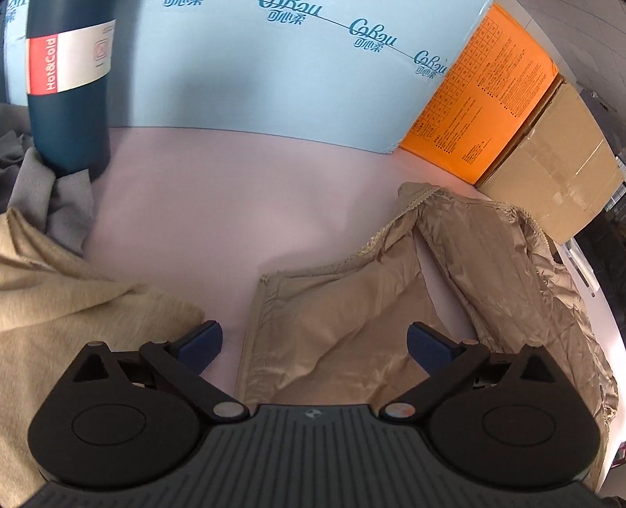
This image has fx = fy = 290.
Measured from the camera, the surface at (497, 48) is 0.274 metres away.
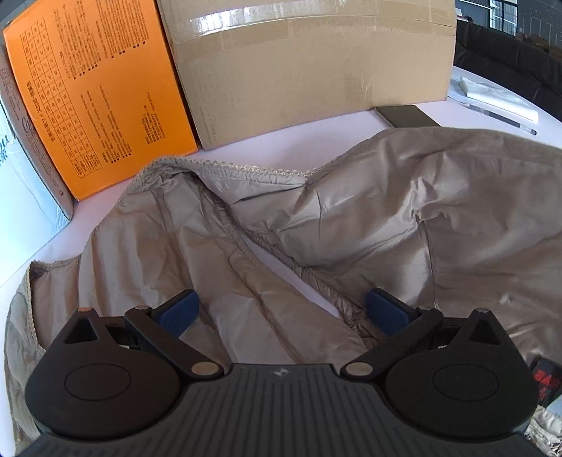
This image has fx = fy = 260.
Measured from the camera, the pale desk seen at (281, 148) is 0.286 metres away.
